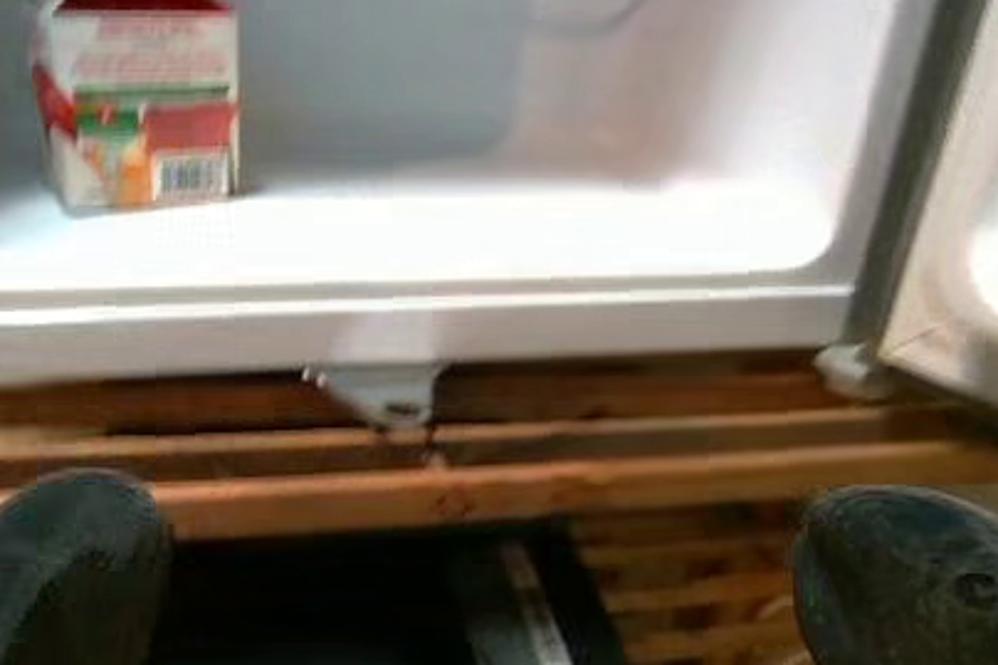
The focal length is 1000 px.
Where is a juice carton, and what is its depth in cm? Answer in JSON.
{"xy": [137, 43], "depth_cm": 35.6}
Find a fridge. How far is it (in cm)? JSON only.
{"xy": [581, 105], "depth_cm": 51.0}
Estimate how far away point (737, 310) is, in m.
0.365
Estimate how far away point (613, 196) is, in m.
0.439
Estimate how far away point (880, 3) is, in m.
0.340
